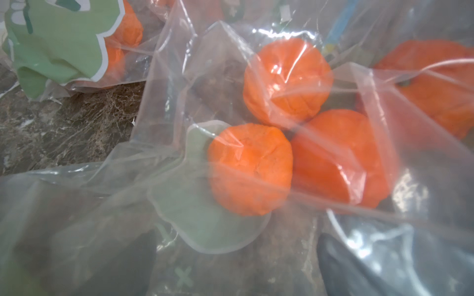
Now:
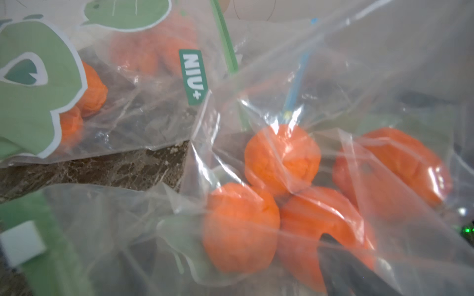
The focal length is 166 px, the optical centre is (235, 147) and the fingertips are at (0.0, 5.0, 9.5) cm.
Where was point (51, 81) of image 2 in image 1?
[93, 7]
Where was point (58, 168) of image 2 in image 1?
[107, 100]
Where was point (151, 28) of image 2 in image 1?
out of view
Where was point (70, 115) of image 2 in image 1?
[114, 40]
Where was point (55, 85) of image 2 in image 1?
[97, 11]
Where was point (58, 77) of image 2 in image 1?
[98, 4]
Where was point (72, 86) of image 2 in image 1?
[111, 12]
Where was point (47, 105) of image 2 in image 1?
[92, 29]
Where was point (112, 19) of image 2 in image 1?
out of view
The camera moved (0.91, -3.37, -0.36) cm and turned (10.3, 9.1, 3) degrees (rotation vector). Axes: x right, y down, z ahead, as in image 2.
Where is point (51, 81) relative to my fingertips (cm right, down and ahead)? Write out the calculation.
Same point in image 1: (93, 7)
Lens distortion: small, but non-square pixels can throw off triangulation
Estimated depth ≈ 16.4 cm
Right of the camera ≈ -18.2 cm
Down from the camera ≈ -6.2 cm
Offset = (right, down, depth) - fingertips = (-18.2, -6.2, 16.4) - (0.0, 5.0, 9.5) = (-18.2, -11.2, 6.9) cm
If I closed now, would that point be between the fingertips? no
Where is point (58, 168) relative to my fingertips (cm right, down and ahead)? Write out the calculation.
Same point in image 1: (107, 100)
Lens distortion: small, but non-square pixels can throw off triangulation
Estimated depth ≈ 18.9 cm
Right of the camera = (x - centre x) · depth / focal length = (58 - 235) · 18.9 / 166 = -20.2 cm
Down from the camera = (y - centre y) · depth / focal length = (168 - 147) · 18.9 / 166 = 2.4 cm
Offset = (right, down, depth) - fingertips = (-20.2, 2.4, 18.9) - (0.0, 5.0, 9.5) = (-20.2, -2.6, 9.4) cm
If I closed now, would that point be between the fingertips? no
